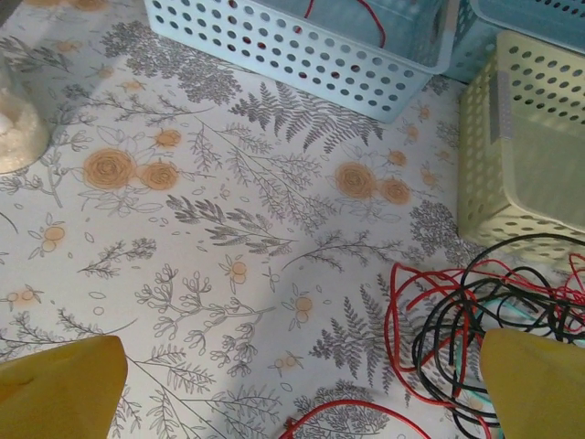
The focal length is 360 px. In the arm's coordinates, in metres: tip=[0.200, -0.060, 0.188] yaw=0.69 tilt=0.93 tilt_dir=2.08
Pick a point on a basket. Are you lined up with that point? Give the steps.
Basket: at (523, 105)
Where the gripper would land if lowered vertically: (242, 377)
Offset right in the picture: about 0.306 m
Offset up in the picture: about 0.288 m
Picture right, in the arm's axes = (cos(yaw), sin(yaw)) = (cos(0.69), sin(0.69)) = (0.771, 0.637)
Picture up, in the arm's axes = (-sin(yaw), cos(yaw)) = (-0.637, 0.771)
Move = offset right * picture right + offset up * picture up = 0.306 * (0.771, 0.637) + 0.288 * (-0.637, 0.771) = (0.052, 0.417) m
Target = tip + move = (0.200, -0.060) + (0.052, 0.417) = (0.252, 0.357) m
Distance to move = sqrt(0.052^2 + 0.417^2) = 0.420 m
Lined up (within 0.02 m)? 0.420 >= 0.02, so no
